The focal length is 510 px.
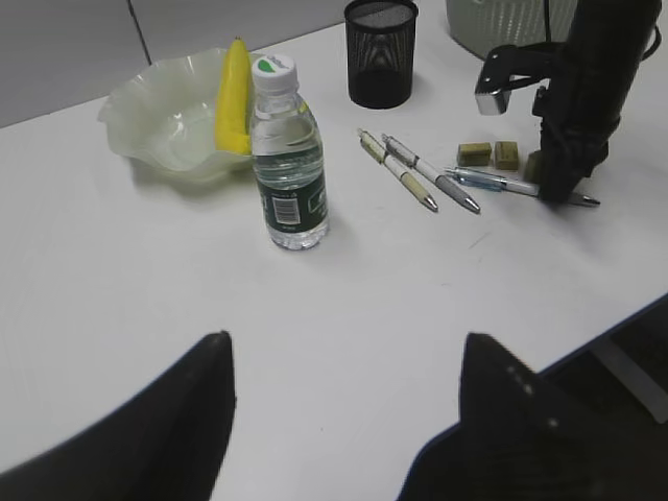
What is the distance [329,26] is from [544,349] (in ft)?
1.878

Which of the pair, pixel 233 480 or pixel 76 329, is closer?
pixel 233 480

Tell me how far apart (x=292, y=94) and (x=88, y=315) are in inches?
9.95

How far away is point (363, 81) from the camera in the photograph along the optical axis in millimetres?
598

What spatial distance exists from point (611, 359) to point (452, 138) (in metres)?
0.797

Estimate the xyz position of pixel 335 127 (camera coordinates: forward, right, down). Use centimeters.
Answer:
(59.4, 0.2, -12.0)

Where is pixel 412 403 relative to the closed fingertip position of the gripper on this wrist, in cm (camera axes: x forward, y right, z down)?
(24.6, 5.3, 8.7)

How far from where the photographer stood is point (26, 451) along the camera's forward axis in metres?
0.358

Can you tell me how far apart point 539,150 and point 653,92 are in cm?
22.6

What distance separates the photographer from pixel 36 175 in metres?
0.567

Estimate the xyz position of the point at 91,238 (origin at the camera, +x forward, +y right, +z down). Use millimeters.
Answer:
(496, -233, 7)

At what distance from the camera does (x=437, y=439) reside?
348mm

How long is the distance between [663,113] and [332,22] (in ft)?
1.490

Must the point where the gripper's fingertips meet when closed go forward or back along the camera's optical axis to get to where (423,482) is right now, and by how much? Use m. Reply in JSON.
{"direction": "forward", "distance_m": 0.211}

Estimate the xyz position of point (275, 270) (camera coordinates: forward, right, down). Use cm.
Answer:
(45.5, -5.3, 3.5)

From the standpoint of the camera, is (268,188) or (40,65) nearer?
(268,188)

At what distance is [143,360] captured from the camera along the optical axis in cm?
40.2

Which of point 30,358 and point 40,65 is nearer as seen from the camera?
point 30,358

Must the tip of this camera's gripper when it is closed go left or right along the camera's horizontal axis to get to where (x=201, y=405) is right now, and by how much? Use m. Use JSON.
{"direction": "left", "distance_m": 0.027}

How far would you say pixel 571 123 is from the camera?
1.372 feet

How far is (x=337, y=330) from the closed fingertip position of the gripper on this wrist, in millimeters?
294

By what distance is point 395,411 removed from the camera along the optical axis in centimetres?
36.2

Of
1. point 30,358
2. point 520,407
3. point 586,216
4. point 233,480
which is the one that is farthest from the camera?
point 586,216

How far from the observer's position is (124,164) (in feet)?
1.875

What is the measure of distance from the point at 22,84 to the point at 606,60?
2.038 ft

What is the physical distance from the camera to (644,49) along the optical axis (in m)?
0.374

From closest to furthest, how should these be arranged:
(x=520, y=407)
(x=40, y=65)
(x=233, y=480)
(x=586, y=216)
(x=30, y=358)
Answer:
1. (x=520, y=407)
2. (x=233, y=480)
3. (x=30, y=358)
4. (x=586, y=216)
5. (x=40, y=65)
